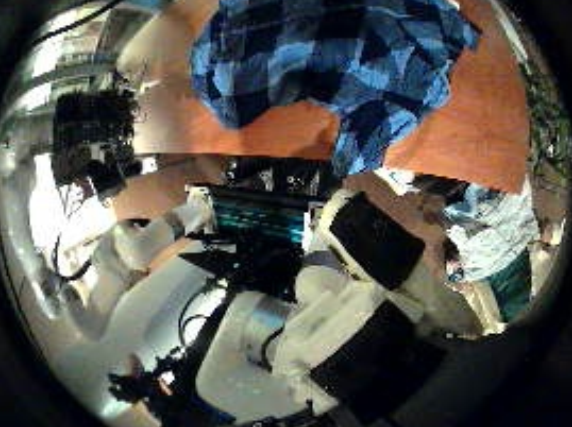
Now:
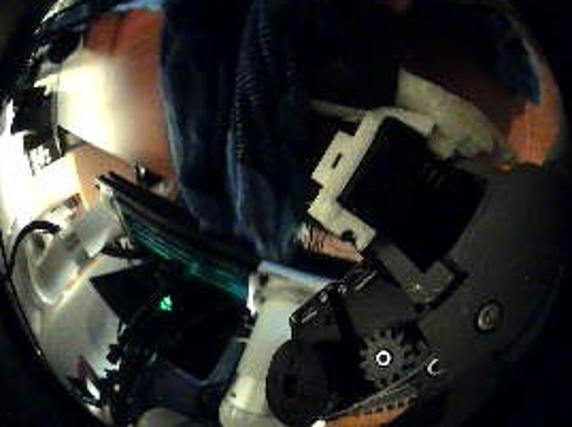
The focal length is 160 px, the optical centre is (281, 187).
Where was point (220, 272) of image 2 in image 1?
[287, 221]
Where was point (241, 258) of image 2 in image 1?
[301, 203]
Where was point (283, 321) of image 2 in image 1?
[327, 228]
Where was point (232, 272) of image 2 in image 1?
[295, 217]
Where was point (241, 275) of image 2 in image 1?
[300, 217]
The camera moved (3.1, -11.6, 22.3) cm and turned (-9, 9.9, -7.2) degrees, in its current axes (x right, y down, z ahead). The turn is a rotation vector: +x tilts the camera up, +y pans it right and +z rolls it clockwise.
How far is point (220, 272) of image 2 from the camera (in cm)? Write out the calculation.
Match in image 1: (287, 221)
Lens distortion: too large to triangulate
Depth by eye ≈ 23.0 cm
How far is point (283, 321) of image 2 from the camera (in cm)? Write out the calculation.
Match in image 1: (327, 228)
Lens distortion: too large to triangulate
Depth by eye ≈ 15.6 cm
